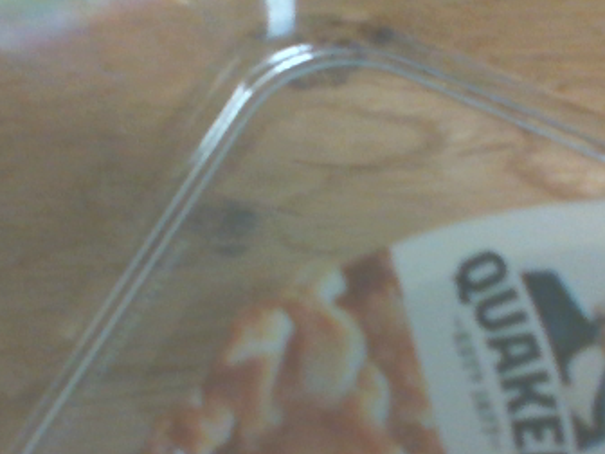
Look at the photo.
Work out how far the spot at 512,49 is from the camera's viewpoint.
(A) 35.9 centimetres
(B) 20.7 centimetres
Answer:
(A) 35.9 centimetres
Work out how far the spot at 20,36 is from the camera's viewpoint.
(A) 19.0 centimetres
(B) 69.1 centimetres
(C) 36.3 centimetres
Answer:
(C) 36.3 centimetres
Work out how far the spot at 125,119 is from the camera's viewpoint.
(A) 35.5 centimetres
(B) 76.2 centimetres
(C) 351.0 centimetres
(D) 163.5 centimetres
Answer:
(A) 35.5 centimetres
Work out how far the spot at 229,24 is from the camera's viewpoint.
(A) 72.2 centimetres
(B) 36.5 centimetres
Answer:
(B) 36.5 centimetres
